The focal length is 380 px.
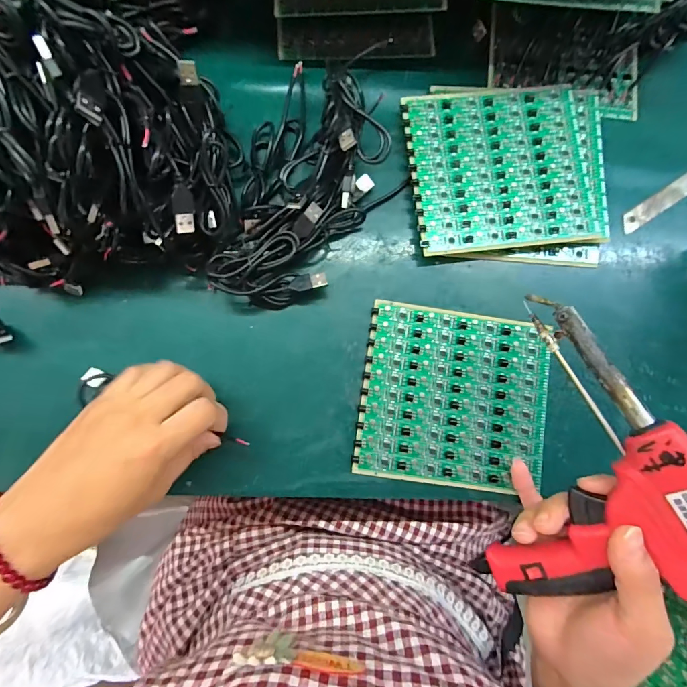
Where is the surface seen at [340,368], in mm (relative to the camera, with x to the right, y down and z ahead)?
(-2, 21, 315)

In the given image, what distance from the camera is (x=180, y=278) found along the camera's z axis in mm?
319

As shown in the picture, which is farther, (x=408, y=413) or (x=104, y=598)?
(x=104, y=598)

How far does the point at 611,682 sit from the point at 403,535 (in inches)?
7.13

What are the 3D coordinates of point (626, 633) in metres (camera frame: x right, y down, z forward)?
(0.156, 0.159, 0.208)

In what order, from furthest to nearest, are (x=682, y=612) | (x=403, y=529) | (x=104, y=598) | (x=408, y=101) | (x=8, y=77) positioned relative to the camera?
(x=682, y=612)
(x=104, y=598)
(x=403, y=529)
(x=408, y=101)
(x=8, y=77)

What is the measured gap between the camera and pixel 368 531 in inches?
14.53

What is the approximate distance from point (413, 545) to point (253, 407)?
223 millimetres

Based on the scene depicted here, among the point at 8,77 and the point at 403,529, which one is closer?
the point at 8,77

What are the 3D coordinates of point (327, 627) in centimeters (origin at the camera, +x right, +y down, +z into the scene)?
(-1.1, 19.9, 26.6)

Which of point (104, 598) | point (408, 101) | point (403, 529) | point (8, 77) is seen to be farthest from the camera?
point (104, 598)

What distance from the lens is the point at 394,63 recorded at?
0.35m

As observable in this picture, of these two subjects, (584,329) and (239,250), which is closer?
(584,329)

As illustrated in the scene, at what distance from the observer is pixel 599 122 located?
1.125ft

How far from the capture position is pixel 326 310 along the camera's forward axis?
1.061 feet

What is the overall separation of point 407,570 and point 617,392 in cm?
24.4

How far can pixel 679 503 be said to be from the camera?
8.15 inches

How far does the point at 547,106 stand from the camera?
0.33 metres

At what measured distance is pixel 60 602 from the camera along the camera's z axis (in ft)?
1.53

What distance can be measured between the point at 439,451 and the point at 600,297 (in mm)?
198

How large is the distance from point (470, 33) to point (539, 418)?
1.155 ft

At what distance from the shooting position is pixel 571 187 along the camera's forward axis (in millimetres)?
327

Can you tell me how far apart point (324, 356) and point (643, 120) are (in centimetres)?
37.3
